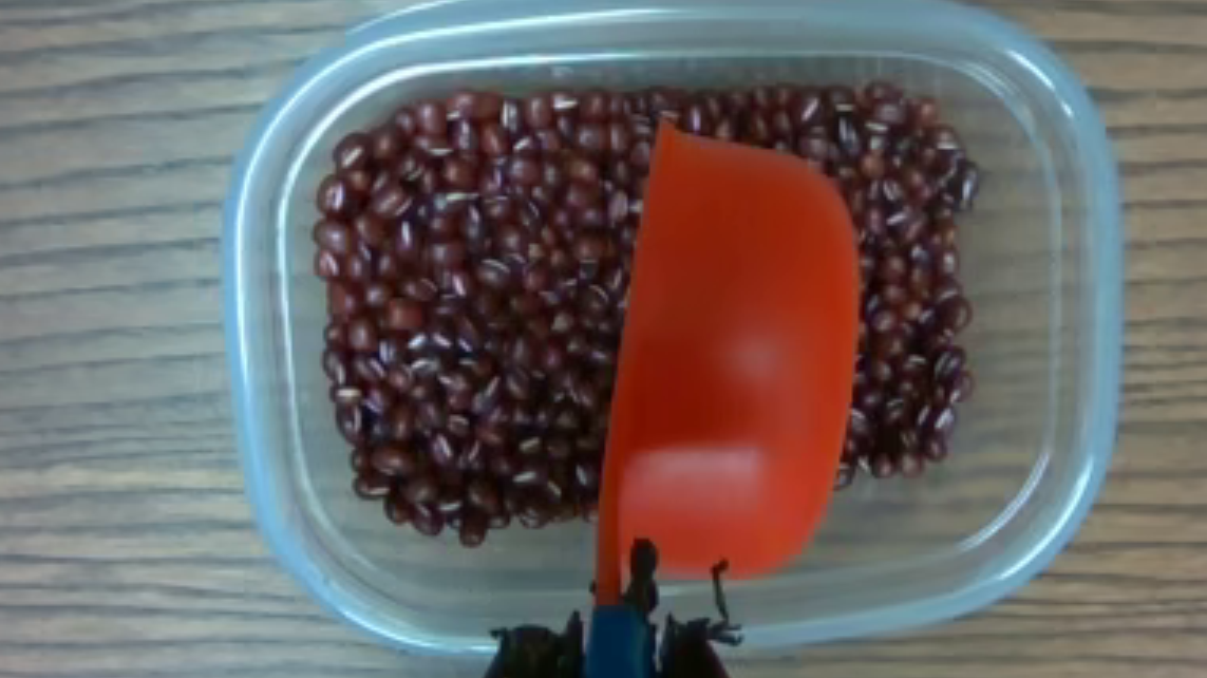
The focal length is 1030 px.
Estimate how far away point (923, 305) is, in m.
0.23
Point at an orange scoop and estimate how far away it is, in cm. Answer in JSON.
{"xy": [746, 296], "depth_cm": 12.4}
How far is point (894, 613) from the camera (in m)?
0.19
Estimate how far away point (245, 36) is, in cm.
23.8
